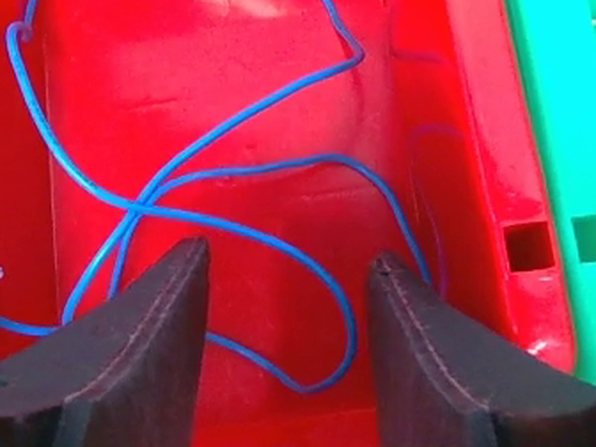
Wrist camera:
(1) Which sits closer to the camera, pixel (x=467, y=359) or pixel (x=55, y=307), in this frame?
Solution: pixel (x=467, y=359)
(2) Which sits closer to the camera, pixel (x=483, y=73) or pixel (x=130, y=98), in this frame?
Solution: pixel (x=483, y=73)
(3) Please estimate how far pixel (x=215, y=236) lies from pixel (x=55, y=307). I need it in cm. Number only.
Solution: 4.6
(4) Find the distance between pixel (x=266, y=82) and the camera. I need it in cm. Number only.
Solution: 18.6
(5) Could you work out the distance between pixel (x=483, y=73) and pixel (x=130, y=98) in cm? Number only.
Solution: 11.0
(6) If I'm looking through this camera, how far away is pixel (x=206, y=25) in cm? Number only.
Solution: 19.0
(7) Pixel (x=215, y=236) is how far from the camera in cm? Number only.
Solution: 18.3
